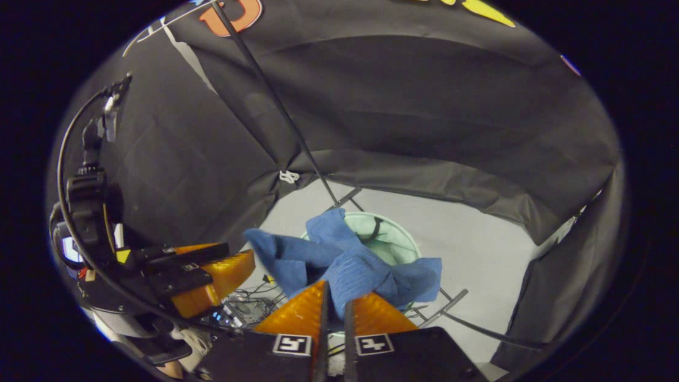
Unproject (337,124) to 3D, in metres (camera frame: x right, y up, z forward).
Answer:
(-0.006, 0.236, 0.578)

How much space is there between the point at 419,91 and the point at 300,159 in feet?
1.73

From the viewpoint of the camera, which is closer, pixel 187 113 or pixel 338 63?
pixel 338 63

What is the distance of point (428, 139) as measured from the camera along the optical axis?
57.9cm

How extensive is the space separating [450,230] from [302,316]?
0.77 m

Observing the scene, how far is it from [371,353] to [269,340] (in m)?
0.04

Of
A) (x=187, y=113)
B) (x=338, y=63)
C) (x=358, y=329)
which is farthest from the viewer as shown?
(x=187, y=113)

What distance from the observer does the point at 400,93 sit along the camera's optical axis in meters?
0.44

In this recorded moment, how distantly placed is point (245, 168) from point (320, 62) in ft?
2.16

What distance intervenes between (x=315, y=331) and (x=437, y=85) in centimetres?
57.6

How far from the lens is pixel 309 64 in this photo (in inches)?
15.21

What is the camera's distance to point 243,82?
1.404 ft

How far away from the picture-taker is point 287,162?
0.80 m

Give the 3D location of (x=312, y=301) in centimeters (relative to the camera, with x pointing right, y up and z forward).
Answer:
(-1.7, -8.0, 10.6)

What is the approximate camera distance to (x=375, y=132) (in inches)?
23.27

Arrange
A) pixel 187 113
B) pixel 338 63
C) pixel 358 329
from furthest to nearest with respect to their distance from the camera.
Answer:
pixel 187 113, pixel 338 63, pixel 358 329

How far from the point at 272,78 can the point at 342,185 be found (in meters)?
0.66

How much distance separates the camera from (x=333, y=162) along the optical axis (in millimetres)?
769

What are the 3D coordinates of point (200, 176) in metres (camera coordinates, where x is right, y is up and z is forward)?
(-0.698, 0.102, 0.811)

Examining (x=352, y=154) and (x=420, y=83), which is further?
(x=352, y=154)

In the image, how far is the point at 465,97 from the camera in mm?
401

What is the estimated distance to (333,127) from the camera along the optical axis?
0.60 metres

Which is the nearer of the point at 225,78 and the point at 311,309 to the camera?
the point at 311,309
